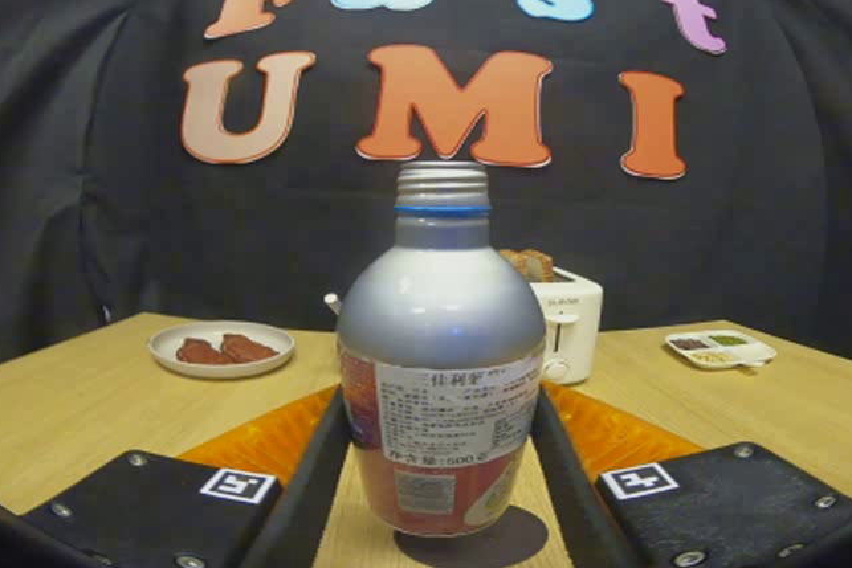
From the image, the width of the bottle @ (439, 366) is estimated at 5.8cm.
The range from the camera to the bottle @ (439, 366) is 10.5cm.
